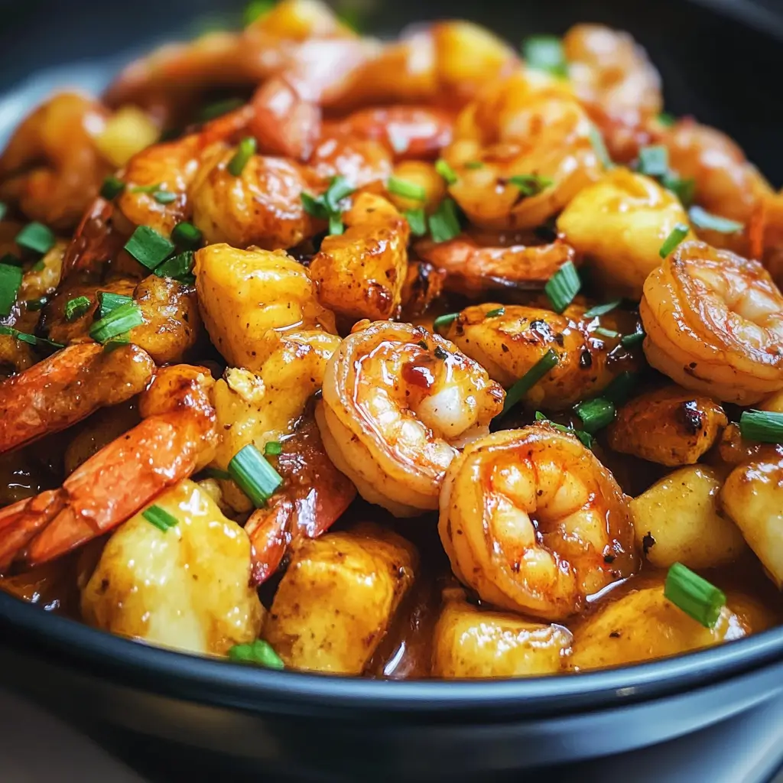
What's the depth to the green onion garnish located at <528, 381>? Tell me briefly.
Roughly 10.4 inches.
What distance separates the potato chunk located at <177, 579> from the camera? Tell me briefly.
9.2 inches or so.
Is the browned potato piece located at <339, 598> more distant from the camera than 6 inches? Write 1 for yes and 0 for no.
1
